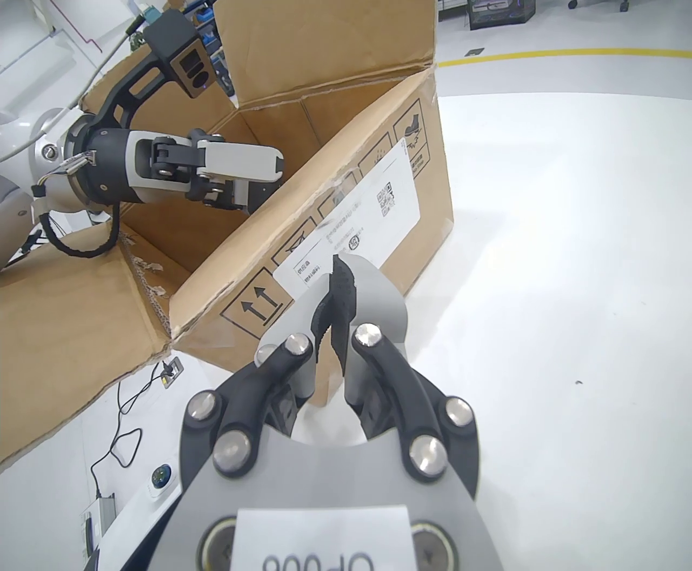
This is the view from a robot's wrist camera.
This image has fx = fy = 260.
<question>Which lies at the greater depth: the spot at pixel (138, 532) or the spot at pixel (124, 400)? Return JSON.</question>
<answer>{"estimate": "spot at pixel (124, 400)"}</answer>
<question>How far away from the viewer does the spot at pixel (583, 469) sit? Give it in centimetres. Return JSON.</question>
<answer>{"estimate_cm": 13.4}</answer>
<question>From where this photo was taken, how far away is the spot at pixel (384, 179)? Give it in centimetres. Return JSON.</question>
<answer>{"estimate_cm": 17.9}</answer>
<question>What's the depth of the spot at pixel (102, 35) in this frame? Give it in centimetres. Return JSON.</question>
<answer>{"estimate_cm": 437.7}</answer>
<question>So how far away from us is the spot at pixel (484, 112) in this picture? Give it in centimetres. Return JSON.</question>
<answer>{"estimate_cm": 36.1}</answer>
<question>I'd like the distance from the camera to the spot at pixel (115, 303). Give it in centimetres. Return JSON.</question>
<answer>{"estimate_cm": 15.2}</answer>
